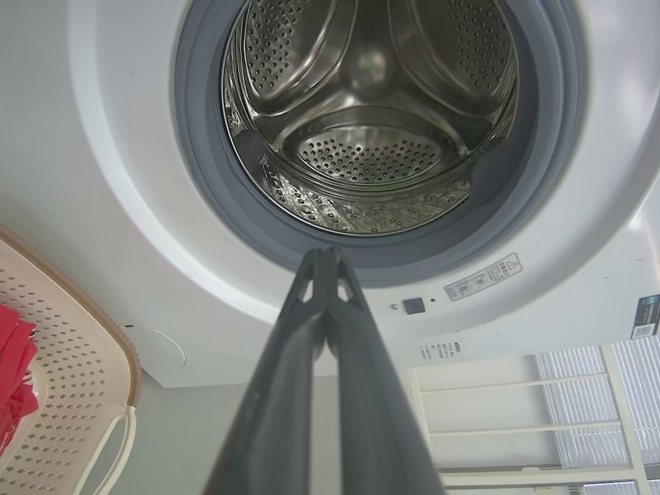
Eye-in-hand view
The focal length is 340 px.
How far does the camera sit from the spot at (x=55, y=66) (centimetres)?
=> 27.6
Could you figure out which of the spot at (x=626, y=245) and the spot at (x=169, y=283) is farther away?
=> spot at (x=169, y=283)
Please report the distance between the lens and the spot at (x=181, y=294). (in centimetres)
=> 42.3
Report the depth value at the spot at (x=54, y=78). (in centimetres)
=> 28.2
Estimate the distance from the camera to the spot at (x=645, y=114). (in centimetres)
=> 25.0
